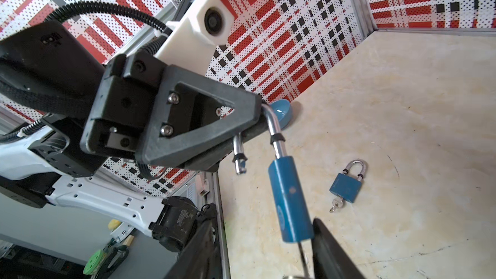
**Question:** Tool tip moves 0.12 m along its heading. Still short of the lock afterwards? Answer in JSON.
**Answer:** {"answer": true}

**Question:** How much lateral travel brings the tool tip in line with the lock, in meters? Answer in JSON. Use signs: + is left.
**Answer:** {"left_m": -0.160}

